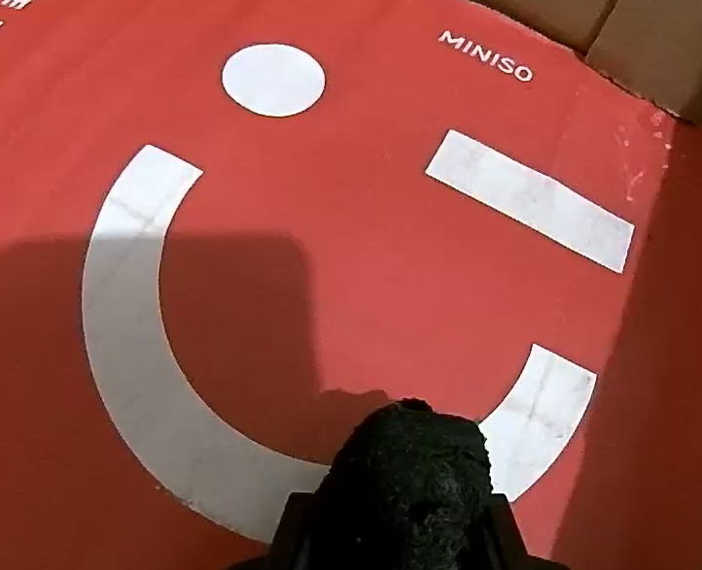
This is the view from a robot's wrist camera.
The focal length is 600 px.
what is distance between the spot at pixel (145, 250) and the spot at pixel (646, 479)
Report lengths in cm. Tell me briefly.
Around 13.5 cm.

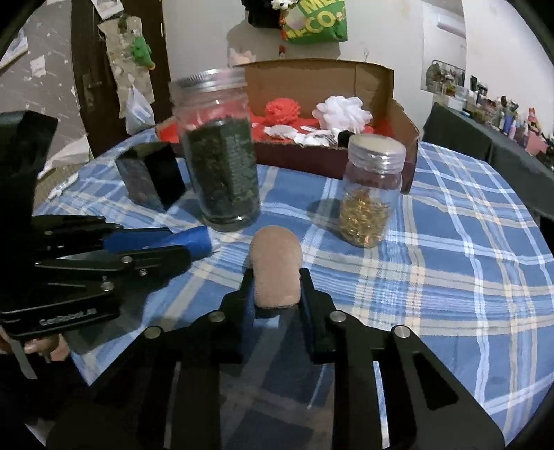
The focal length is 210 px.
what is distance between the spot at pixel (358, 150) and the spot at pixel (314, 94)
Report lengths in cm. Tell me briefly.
Around 35.9 cm.

